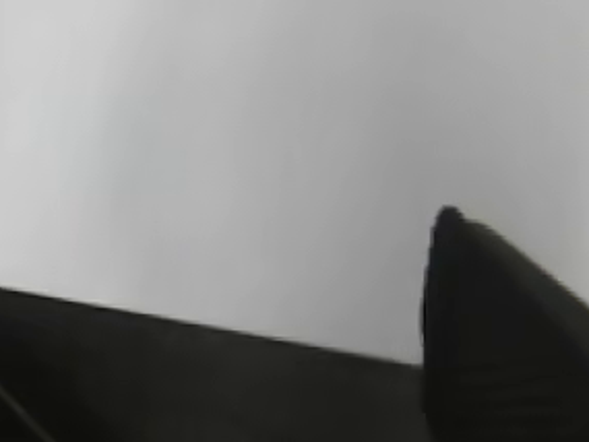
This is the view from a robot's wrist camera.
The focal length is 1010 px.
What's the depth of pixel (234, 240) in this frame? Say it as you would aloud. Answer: Two hundred ninety-six millimetres
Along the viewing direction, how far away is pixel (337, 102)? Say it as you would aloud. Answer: Three hundred two millimetres
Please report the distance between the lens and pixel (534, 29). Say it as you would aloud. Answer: Three hundred ten millimetres
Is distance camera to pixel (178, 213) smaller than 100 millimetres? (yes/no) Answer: No
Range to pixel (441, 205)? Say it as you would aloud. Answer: Three hundred three millimetres
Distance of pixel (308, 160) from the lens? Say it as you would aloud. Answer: Three hundred millimetres
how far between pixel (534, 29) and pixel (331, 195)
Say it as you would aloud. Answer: Seventy-nine millimetres
